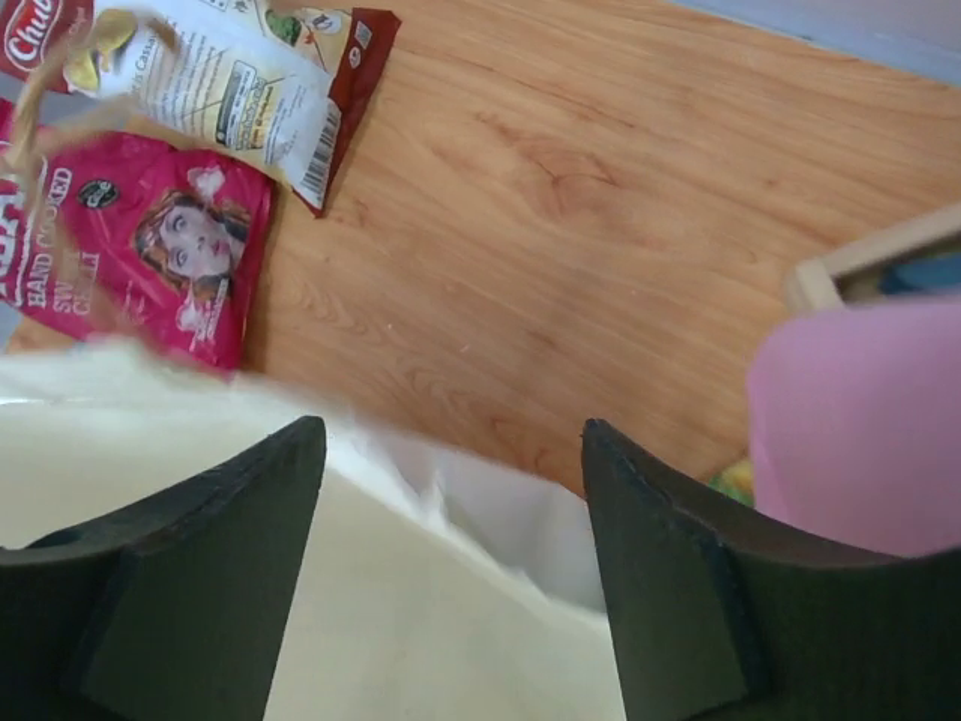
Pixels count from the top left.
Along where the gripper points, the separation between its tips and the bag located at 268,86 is 345 millimetres.
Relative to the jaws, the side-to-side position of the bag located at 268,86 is 146 millimetres to the left.
